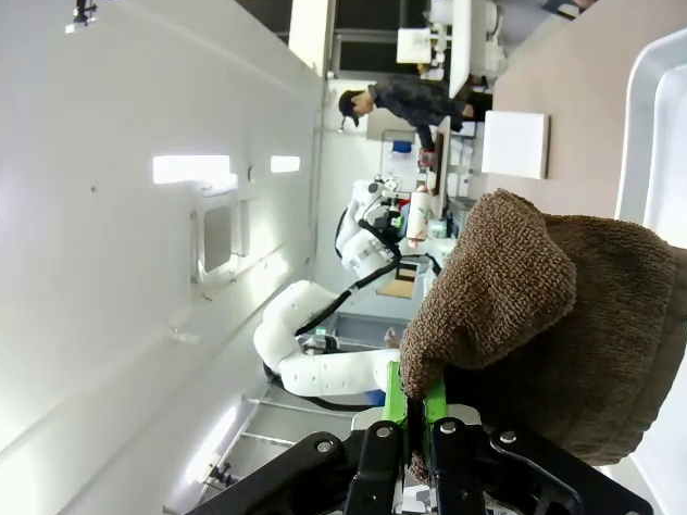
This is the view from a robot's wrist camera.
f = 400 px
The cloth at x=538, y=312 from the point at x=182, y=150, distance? 280.4 cm
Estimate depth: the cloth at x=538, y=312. 10.1 cm
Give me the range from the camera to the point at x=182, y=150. 253.3 cm
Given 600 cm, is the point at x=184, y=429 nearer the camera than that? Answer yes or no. Yes
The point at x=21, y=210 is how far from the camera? 127.6 cm
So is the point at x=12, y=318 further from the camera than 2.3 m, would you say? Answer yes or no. No
